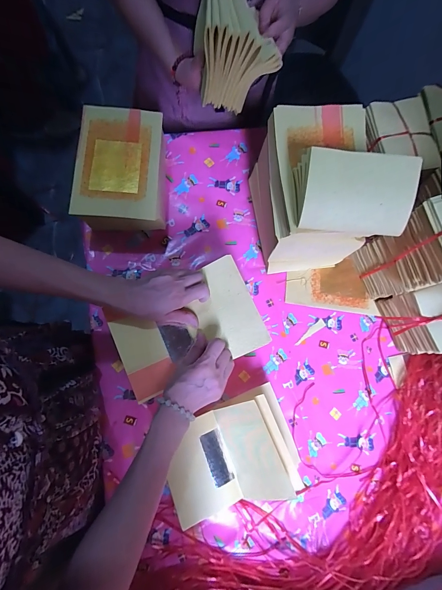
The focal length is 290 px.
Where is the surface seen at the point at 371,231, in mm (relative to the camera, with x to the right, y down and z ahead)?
(232, -98, 446)

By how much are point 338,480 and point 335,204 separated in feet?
1.737

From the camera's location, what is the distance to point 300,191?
0.442 m

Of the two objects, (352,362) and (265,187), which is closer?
(265,187)

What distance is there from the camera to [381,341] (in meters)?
0.634

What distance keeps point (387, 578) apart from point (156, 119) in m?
0.943

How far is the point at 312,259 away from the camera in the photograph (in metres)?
0.605

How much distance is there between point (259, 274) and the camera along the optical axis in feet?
2.113

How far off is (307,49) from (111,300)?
1305 mm

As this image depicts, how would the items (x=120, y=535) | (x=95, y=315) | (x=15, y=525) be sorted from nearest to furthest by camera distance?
1. (x=15, y=525)
2. (x=120, y=535)
3. (x=95, y=315)

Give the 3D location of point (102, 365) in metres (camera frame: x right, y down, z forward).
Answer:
(-0.238, 0.141, 0.577)

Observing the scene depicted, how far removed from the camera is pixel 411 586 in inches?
20.72

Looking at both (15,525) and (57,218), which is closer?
(15,525)

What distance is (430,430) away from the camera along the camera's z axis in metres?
0.592

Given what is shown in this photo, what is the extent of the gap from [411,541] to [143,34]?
112.6cm

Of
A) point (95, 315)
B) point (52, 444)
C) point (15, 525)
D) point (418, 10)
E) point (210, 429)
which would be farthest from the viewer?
point (418, 10)

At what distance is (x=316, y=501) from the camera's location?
561 millimetres

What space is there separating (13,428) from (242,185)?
610 millimetres

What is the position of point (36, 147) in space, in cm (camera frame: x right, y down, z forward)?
(-92.4, -73.8, 143.9)

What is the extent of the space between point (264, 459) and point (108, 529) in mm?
252

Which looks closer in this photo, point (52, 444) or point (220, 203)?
point (52, 444)

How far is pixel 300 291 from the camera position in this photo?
644 mm

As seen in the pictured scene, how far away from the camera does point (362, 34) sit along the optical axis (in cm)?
138.7
